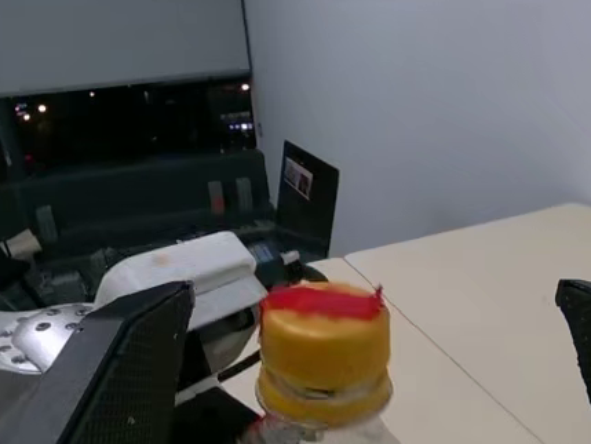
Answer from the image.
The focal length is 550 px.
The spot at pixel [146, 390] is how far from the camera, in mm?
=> Approximately 80mm.
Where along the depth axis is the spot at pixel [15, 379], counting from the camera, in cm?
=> Maybe 22.2cm.
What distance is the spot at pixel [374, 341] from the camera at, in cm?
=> Around 10.2cm.
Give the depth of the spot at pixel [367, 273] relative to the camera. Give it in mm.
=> 688mm or so.
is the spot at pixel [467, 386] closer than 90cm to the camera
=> Yes.
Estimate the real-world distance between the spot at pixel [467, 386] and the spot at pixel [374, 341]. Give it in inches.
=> Just about 14.9in.
